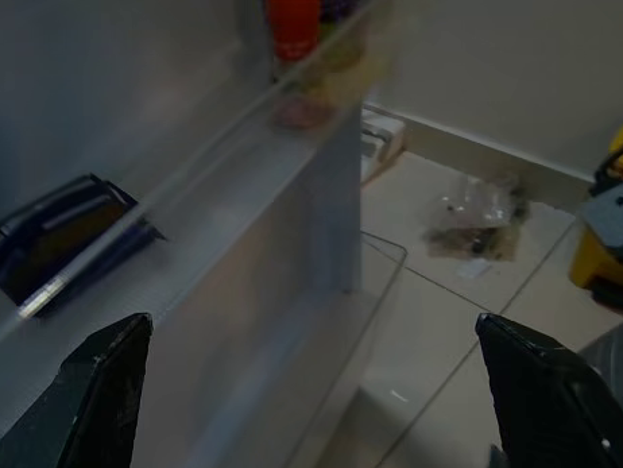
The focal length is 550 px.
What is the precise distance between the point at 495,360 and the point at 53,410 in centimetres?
7.7

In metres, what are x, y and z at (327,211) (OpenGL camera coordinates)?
(0.015, 0.023, -0.560)

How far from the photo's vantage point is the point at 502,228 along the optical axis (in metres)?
1.009

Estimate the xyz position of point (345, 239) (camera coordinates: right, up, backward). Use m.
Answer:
(0.035, -0.006, -0.579)

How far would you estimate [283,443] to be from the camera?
0.488m

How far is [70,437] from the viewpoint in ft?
0.223

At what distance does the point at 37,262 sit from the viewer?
8.14 inches

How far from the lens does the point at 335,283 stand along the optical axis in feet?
2.070

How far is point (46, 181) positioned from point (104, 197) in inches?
1.42

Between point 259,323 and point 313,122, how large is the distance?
27.7 centimetres

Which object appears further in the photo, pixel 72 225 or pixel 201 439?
pixel 201 439

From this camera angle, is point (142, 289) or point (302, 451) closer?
point (142, 289)

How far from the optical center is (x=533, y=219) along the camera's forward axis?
1.061 metres

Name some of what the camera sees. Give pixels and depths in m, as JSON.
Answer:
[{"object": "blue packet", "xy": [60, 240], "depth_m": 0.212}]

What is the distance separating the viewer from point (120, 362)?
0.087m

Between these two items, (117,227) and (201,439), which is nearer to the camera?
(117,227)

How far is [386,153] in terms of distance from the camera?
3.869 ft

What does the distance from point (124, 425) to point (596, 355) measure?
297 mm
